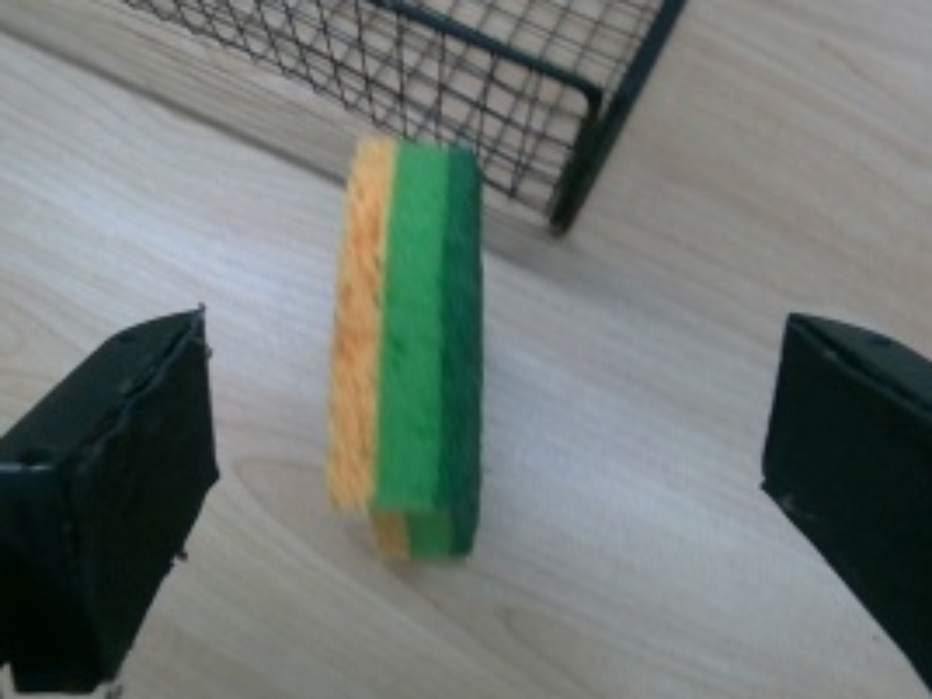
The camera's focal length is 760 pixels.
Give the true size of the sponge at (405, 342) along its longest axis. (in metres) roughly 0.096 metres
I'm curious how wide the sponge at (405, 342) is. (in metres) roughly 0.027 metres
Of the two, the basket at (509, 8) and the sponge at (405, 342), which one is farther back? the basket
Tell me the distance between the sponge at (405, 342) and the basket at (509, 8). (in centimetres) roughly 18.7 centimetres
